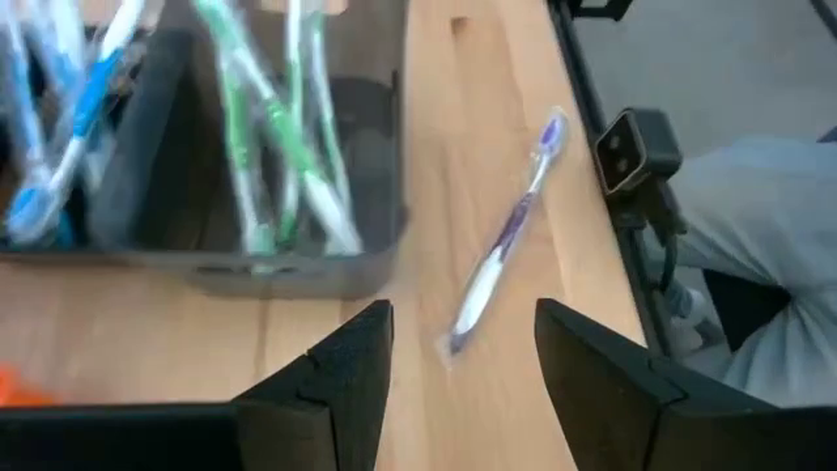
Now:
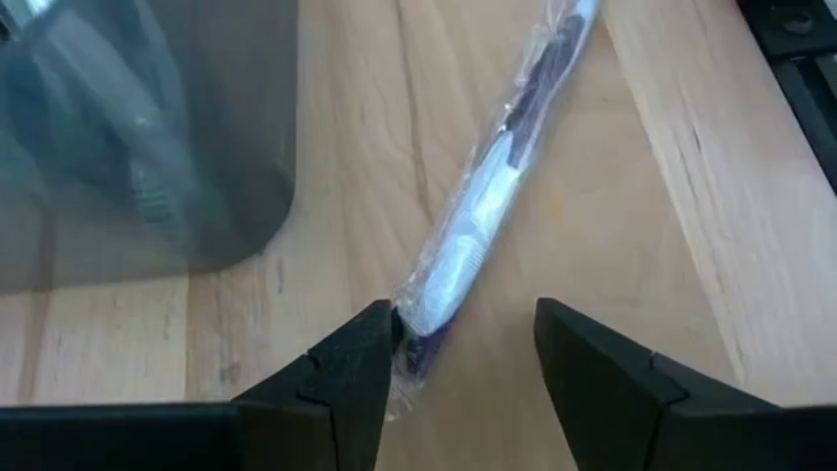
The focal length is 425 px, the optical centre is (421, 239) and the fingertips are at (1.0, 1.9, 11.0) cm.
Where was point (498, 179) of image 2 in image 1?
[494, 266]
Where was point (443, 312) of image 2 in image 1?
[472, 322]
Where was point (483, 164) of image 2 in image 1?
[490, 257]
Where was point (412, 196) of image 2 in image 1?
[449, 277]
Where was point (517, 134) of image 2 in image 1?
[503, 247]
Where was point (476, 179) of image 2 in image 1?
[486, 263]
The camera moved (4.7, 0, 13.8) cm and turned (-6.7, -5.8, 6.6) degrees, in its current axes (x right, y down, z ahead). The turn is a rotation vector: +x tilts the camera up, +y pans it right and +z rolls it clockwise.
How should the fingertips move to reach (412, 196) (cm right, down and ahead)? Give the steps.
In image 1: (449, 277)
Lens distortion: small
With the camera's turn undone = (449, 277) rotated by (6.7, 5.8, -6.6) degrees = (494, 221)
Disparity in x = 494 - 412 = 82 px
Pixels from centre = 494 - 421 = 73 px
Depth = (focal length * move right - pixels from centre * move ahead) / disparity = (425 * 4.7 - 73 * 13.8) / 82 = (1997.5 - 1007.4) / 82 = 990.1 / 82 = 12.1 cm
Right of the camera = (x - centre x) * depth / focal length = (412 - 421) * 12.1 / 425 = -0.3 cm
Down from the camera = (y - centre y) * depth / focal length = (196 - 239) * 12.1 / 425 = -1.2 cm
From the fingertips = (right, down, depth) - fingertips = (-0.3, -1.2, 12.1) - (1.0, 1.9, 11.0) = (-1.3, -3.1, 1.1) cm
Between the fingers? no
